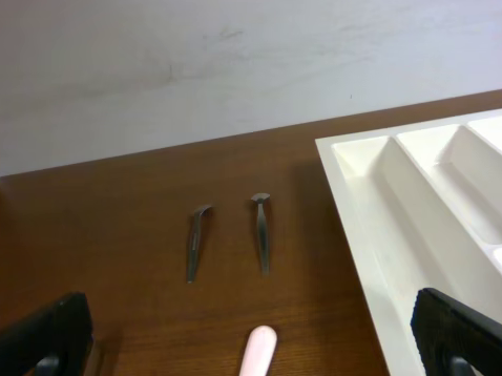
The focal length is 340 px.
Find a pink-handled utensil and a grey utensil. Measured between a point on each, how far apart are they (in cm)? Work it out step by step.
Pink-handled utensil: pixel (260, 345), depth ~ 25.7 cm
Grey utensil: pixel (258, 197), depth ~ 43.2 cm
Difference in the image plane ~ 10.6 cm
Depth difference = 43.2 - 25.7 = 17.5 cm
Total distance = sqrt(difference in the image plane**2 + depth difference**2) = sqrt(10.6**2 + 17.5**2) = 20.5 cm
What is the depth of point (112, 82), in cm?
57.6
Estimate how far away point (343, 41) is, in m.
0.544
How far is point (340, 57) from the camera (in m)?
0.556
